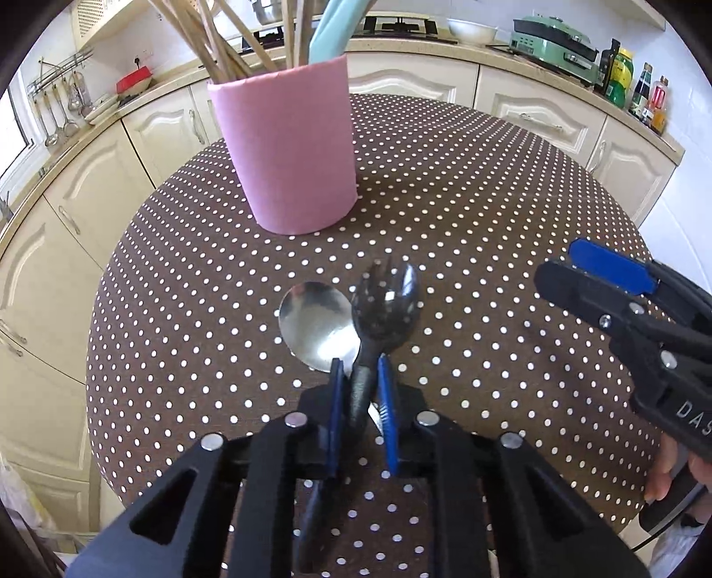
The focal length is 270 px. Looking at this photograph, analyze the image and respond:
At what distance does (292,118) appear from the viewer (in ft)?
0.36

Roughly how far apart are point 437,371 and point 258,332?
0.09 m

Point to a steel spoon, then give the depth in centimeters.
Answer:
(317, 329), 12.8 centimeters

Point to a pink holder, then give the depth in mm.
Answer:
(289, 150), 125 mm

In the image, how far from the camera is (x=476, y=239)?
168 millimetres

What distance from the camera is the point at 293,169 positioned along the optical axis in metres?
0.14

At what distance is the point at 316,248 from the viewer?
0.548 ft

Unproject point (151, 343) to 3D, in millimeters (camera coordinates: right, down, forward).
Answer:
(-127, 32, 133)

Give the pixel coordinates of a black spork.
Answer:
(385, 307)

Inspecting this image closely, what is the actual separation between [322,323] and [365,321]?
0.80 inches

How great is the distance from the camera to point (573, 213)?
18.9 cm

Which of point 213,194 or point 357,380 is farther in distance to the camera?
point 213,194

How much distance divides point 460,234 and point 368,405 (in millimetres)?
124

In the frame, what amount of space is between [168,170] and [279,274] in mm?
1063

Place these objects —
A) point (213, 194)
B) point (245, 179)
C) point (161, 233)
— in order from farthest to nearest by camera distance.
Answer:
1. point (213, 194)
2. point (161, 233)
3. point (245, 179)

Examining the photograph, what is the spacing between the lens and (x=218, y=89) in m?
0.09

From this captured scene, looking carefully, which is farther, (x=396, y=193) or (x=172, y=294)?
(x=396, y=193)

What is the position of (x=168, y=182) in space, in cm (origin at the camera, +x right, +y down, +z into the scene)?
(-21.6, -12.5, 24.4)

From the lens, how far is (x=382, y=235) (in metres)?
0.17

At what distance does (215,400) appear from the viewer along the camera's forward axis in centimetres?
11.5
